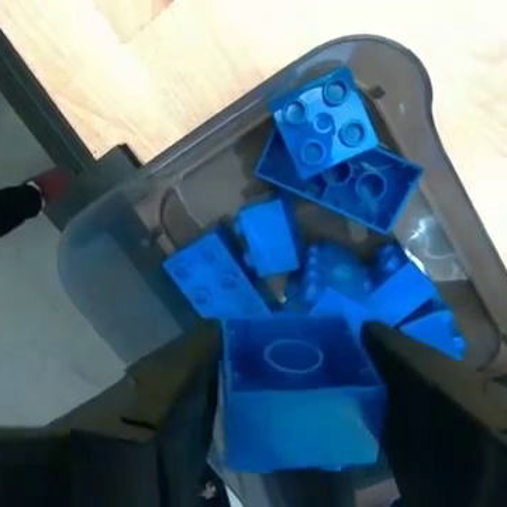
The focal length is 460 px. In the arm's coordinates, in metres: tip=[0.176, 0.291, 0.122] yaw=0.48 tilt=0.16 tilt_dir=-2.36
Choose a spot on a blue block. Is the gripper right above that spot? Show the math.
Blue block: at (293, 387)
Where the gripper would land: (297, 333)
Error right in the picture ≈ 0.000 m
Error up in the picture ≈ 0.003 m
Picture right, in the arm's axes = (cos(yaw), sin(yaw)) = (cos(0.48), sin(0.48)) = (0.887, 0.462)
Picture up, in the arm's axes = (-sin(yaw), cos(yaw)) = (-0.462, 0.887)
Move = error right × picture right + error up × picture up = 0.000 × (0.887, 0.462) + 0.003 × (-0.462, 0.887) = (-0.001, 0.003) m
Target = tip + move = (0.176, 0.291) + (-0.001, 0.003) = (0.175, 0.294) m
Distance to move = √((-0.001)² + 0.003²) = 0.003 m
Lined up (within 0.02 m)? 0.003 < 0.02, so yes
